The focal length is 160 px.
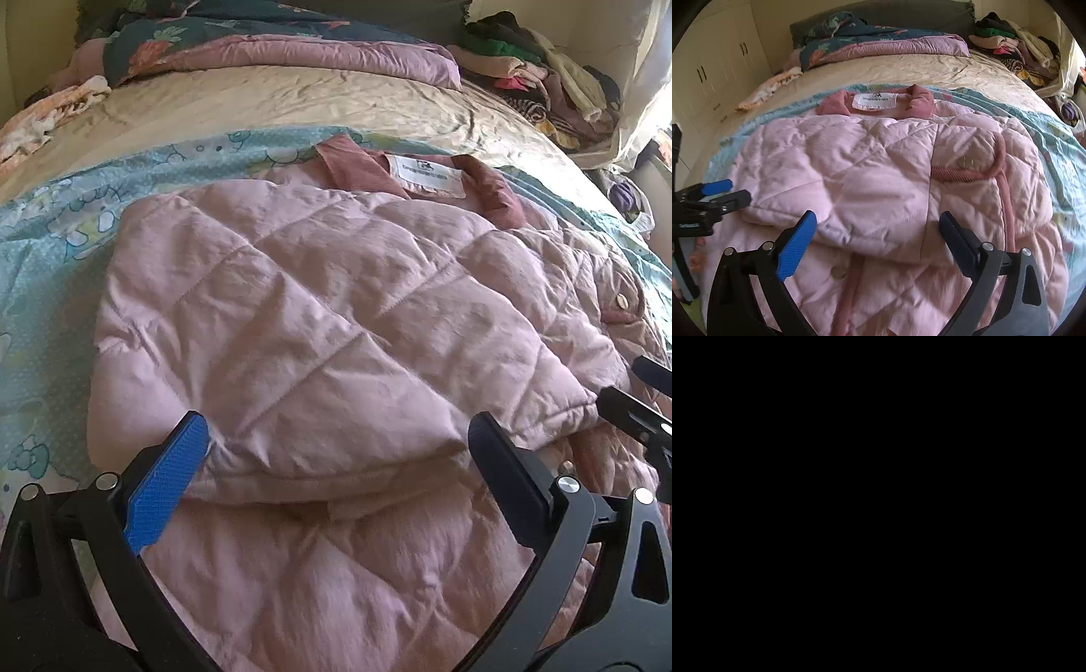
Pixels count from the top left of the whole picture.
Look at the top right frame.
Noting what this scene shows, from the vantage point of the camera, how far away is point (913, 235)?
0.11 metres

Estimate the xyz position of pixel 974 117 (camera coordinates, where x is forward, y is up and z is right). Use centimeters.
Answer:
(19.1, 7.6, 14.0)

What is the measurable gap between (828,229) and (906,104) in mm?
257

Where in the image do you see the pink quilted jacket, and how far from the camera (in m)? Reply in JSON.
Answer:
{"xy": [868, 181], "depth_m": 0.135}

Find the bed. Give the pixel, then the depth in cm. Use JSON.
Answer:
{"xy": [905, 69], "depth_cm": 54.5}

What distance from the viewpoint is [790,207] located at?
12.3 centimetres

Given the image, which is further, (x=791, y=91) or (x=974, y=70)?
(x=791, y=91)

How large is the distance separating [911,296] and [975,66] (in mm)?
924

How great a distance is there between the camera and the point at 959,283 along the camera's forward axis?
0.10 metres

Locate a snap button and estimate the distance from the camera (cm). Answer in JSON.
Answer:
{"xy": [964, 162], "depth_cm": 13.2}

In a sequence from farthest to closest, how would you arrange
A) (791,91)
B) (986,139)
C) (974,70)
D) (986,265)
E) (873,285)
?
1. (791,91)
2. (974,70)
3. (986,139)
4. (873,285)
5. (986,265)

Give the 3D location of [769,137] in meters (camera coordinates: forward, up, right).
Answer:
(0.210, 0.052, -0.176)

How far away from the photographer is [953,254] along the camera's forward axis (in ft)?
0.27

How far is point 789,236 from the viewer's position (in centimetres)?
7.7

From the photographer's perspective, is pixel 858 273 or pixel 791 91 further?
pixel 791 91

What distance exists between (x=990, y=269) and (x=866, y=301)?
0.10 m

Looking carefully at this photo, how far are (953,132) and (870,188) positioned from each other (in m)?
0.11

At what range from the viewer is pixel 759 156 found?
7.26 inches

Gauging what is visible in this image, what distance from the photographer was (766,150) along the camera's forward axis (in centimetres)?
18.6

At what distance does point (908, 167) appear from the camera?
0.470 ft
